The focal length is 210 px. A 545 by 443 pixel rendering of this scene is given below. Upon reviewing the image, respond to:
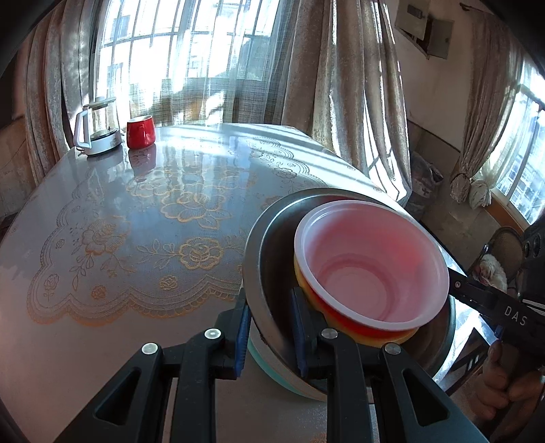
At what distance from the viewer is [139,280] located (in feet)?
0.67

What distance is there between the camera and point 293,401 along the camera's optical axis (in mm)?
143

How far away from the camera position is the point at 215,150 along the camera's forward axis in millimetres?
505

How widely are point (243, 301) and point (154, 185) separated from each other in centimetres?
34.4

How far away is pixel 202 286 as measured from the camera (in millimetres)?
219

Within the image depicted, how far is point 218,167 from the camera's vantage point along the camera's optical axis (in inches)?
17.02

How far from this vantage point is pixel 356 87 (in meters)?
0.75

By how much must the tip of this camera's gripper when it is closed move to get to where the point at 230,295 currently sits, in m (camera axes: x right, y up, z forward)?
(-0.044, -0.028, 0.087)

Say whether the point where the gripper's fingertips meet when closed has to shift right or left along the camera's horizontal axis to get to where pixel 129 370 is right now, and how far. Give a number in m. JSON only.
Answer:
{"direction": "left", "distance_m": 0.050}

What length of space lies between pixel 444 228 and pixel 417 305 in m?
2.13

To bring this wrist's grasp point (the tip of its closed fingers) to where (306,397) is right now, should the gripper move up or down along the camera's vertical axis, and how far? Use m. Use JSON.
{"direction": "down", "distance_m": 0.111}

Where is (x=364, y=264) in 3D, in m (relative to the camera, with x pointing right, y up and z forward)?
(0.082, -0.024, 0.169)

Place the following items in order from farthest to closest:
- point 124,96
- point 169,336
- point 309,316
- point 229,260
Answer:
point 124,96 > point 229,260 > point 169,336 > point 309,316

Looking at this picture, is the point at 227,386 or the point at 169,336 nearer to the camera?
the point at 227,386

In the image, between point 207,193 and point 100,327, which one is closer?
point 100,327

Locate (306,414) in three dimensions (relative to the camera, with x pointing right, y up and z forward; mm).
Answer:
(31, -157, 134)

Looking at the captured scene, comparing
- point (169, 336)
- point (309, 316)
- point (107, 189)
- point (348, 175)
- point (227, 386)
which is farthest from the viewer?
point (348, 175)

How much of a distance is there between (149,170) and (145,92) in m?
0.73

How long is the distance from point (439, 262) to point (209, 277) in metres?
0.23

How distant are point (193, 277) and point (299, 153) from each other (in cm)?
49.2

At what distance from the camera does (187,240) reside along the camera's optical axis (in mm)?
264

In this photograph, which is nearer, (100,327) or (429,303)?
(429,303)

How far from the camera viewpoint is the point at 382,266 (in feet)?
0.53

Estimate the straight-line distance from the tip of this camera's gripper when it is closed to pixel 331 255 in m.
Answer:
0.06

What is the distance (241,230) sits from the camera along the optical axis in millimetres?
297

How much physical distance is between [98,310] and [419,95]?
7.985 feet

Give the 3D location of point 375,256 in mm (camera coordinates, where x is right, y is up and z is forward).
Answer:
(91, -17, 166)
